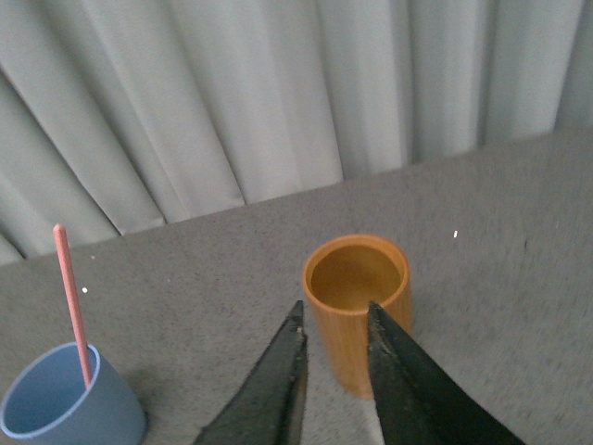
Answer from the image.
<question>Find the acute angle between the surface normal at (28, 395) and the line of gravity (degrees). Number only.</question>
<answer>80</answer>
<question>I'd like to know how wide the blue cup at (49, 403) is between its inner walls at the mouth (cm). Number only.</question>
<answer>7.5</answer>
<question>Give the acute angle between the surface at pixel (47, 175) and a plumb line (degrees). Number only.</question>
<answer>2</answer>
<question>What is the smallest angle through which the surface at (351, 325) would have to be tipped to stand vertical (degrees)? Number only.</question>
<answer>1</answer>
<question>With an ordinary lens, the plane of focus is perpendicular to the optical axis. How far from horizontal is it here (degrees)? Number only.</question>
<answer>52</answer>
